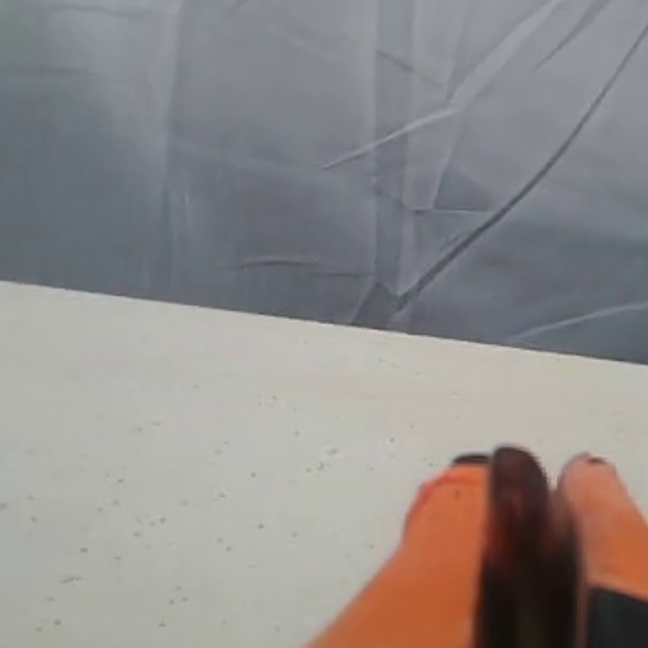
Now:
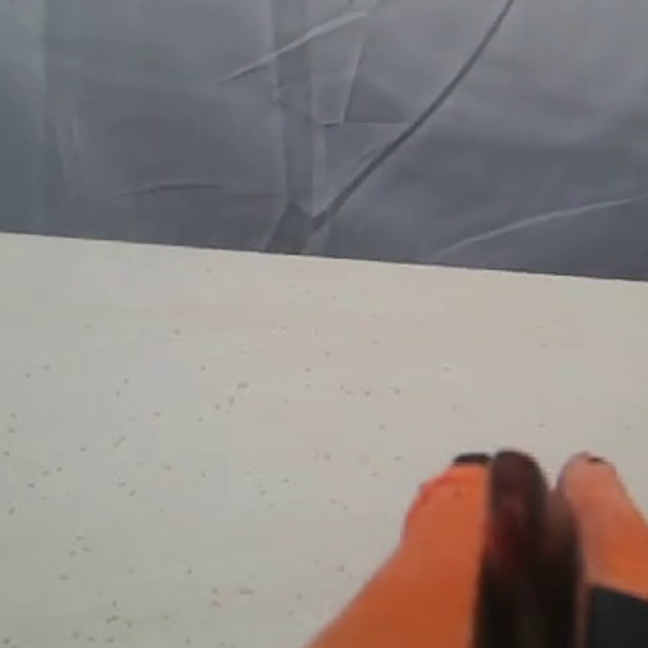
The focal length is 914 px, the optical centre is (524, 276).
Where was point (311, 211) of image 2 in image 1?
[396, 291]
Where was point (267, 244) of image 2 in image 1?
[352, 319]
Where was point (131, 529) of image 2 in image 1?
[225, 583]
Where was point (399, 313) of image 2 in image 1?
[480, 392]
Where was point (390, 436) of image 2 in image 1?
hidden
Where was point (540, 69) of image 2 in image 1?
[623, 166]
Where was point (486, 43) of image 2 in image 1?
[573, 140]
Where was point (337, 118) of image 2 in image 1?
[428, 205]
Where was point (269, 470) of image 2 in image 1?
[354, 535]
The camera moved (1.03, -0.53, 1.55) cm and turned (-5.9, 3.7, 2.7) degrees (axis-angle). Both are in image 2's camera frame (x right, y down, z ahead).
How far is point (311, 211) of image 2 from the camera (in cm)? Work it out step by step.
Match in image 1: (396, 291)
Lens distortion: small
Without the rotation = (396, 291) rotated by (5.9, -3.7, -2.7) degrees = (333, 204)
Shift in x = 333 - 311 = 22 px
Pixels from centre = 333 - 524 = -191 px
Depth = (focal length * move right - pixels from centre * move ahead) / shift = (914 * 1.03 - (-191) * 1.55) / 22 = (941.42 - (-296.05)) / 22 = 1237.47 / 22 = 56.2 cm
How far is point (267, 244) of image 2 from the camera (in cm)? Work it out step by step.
Match in image 1: (352, 319)
Lens distortion: small
Without the rotation = (352, 319) rotated by (5.9, -3.7, -2.7) degrees = (290, 234)
Shift in x = 290 - 267 = 23 px
Pixels from centre = 290 - 524 = -234 px
Depth = (focal length * move right - pixels from centre * move ahead) / shift = (914 * 1.03 - (-234) * 1.55) / 23 = (941.42 - (-362.7)) / 23 = 1304.12 / 23 = 56.7 cm
